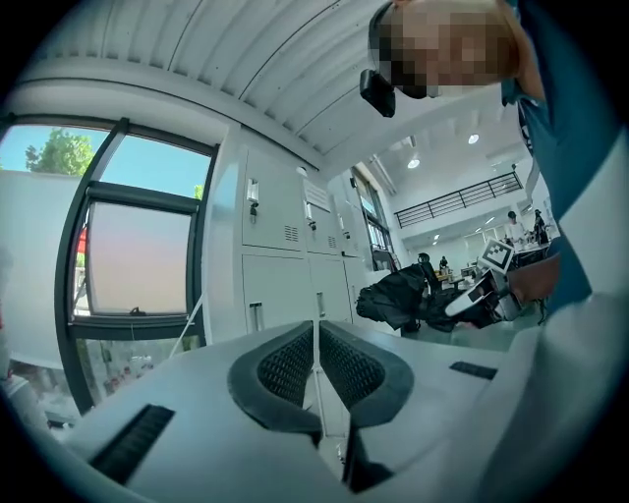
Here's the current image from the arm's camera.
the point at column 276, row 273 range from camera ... 52.2 cm
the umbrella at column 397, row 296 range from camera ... 29.6 cm
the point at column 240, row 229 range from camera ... 45.8 cm
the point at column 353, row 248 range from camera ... 102.5 cm
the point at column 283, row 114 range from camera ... 128.5 cm
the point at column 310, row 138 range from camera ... 166.0 cm
